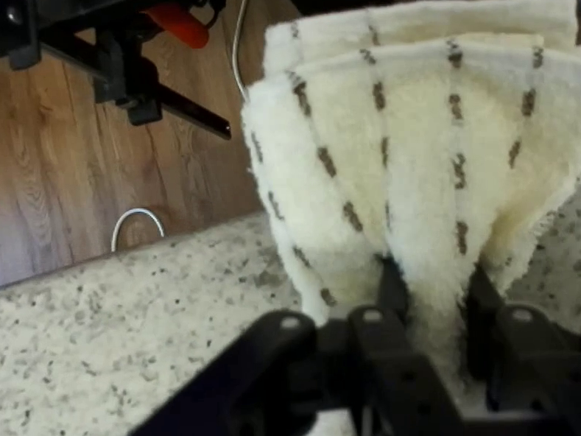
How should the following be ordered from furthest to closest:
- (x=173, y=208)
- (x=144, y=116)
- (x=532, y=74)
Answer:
(x=173, y=208) > (x=144, y=116) > (x=532, y=74)

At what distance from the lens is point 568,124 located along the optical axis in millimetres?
139

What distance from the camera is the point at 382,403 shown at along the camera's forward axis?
8.6 centimetres

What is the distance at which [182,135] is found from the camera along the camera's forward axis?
124.9 cm

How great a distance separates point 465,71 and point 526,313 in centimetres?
6.4

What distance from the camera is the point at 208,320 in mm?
206

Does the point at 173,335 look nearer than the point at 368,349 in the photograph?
No

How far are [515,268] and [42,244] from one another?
4.497 feet

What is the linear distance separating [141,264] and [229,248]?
0.039 metres

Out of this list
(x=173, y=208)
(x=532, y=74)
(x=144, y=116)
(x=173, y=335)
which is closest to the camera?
(x=532, y=74)

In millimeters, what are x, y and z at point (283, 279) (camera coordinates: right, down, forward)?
(-2, 22, 197)

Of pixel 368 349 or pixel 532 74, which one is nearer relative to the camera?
pixel 368 349

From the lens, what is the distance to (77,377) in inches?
8.82

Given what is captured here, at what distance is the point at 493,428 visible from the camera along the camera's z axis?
8.7cm

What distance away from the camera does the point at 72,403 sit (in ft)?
0.735

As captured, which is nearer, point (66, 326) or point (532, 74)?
point (532, 74)

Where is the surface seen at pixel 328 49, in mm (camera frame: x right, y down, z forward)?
(11, -46, 149)

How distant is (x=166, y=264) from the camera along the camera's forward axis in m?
0.214

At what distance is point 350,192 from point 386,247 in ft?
0.060

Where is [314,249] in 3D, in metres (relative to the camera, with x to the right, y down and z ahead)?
(0.007, 0.009, 0.153)

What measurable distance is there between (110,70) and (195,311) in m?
0.200

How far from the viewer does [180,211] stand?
1236 millimetres

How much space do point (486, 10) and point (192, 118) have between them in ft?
1.036
